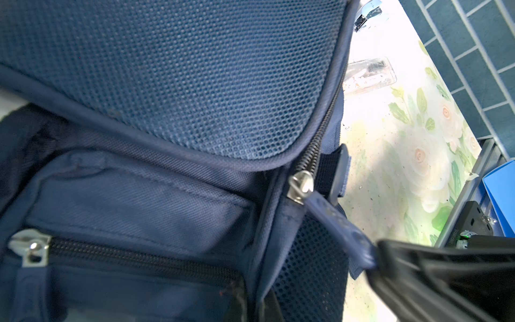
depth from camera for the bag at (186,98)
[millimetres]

69 millimetres or so.

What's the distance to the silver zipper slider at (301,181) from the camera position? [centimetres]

That's 7.7 centimetres.

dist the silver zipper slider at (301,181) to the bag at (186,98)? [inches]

Just about 2.2 inches.

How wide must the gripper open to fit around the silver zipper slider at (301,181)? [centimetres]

About 1.1 centimetres.

